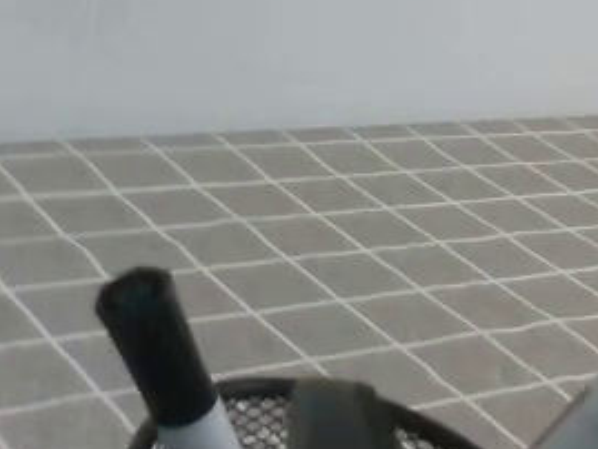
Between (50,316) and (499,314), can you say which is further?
(499,314)

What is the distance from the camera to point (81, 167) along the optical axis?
2.123 feet

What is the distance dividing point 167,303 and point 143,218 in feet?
1.17

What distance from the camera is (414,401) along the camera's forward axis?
0.52 m

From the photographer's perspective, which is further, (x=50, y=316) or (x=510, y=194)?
(x=510, y=194)

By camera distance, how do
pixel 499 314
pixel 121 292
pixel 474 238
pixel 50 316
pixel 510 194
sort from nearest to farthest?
pixel 121 292 → pixel 50 316 → pixel 499 314 → pixel 474 238 → pixel 510 194

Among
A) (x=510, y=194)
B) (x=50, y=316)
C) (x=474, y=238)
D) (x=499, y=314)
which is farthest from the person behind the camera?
(x=510, y=194)

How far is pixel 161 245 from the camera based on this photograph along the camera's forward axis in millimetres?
587

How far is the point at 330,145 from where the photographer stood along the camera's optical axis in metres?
0.75

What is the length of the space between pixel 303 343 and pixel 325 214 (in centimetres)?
13.6

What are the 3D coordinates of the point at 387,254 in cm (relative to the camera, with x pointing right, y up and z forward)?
(4.1, -1.4, 63.8)

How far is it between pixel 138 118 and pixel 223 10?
0.237ft

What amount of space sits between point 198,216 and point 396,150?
0.610 feet

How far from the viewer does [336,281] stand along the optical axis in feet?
1.96

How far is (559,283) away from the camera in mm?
655

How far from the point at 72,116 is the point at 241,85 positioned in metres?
0.10

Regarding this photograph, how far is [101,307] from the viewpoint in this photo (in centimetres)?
25.8

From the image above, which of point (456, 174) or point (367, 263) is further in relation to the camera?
point (456, 174)

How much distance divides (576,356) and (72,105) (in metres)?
0.27

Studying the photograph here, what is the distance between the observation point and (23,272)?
536mm

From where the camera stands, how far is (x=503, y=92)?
857mm

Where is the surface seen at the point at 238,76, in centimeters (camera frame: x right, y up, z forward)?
(-3.2, 8.0, 72.9)

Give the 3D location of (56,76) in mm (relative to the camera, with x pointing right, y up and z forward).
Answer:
(-120, 74, 661)
